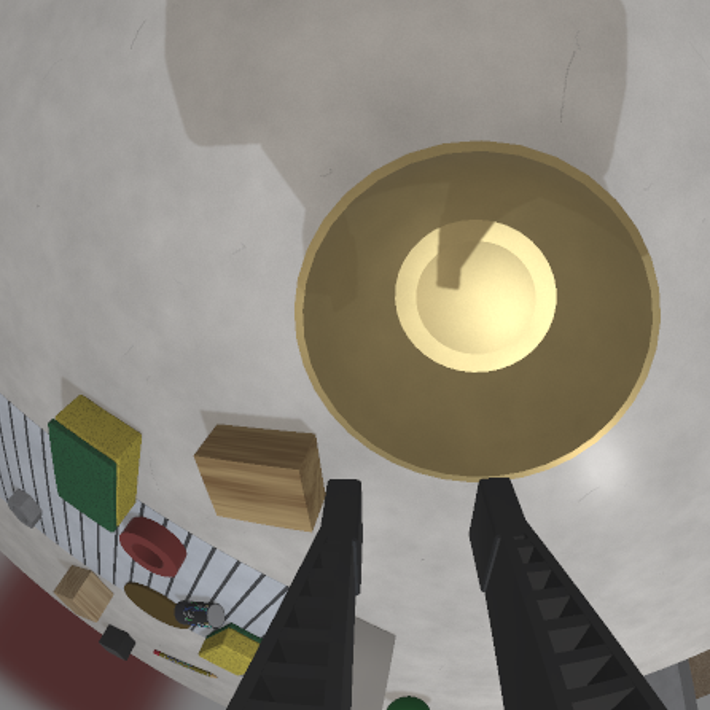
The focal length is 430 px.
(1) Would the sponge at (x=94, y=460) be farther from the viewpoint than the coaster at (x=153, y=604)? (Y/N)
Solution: N.
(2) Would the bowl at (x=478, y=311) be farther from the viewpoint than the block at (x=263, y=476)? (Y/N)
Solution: N.
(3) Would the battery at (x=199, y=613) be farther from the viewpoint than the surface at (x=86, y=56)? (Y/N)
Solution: Y.
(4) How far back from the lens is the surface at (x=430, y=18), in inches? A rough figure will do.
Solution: The camera is 5 in from the surface at (x=430, y=18).
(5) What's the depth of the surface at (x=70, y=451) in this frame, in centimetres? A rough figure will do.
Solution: 22 cm, roughly.
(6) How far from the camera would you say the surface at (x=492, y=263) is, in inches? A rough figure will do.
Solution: It's roughly 6 in from the lens.
